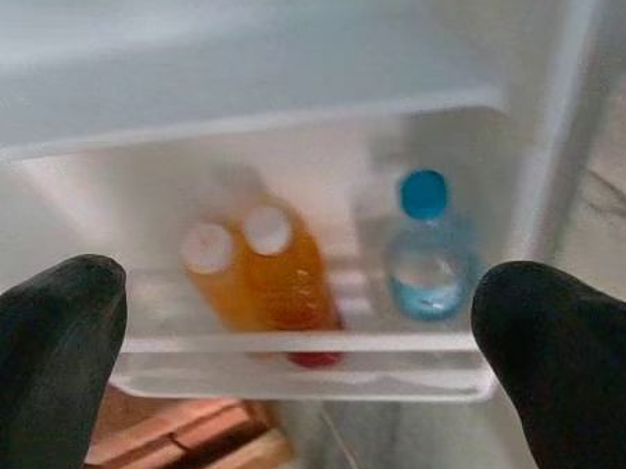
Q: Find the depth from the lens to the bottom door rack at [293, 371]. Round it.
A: Roughly 48 cm.
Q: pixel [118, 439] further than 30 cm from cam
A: yep
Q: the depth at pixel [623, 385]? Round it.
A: Approximately 7 cm.
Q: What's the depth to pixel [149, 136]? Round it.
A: It's about 25 cm away.
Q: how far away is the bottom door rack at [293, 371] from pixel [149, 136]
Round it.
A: About 28 cm apart.
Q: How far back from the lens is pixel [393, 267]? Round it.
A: Roughly 40 cm from the viewpoint.
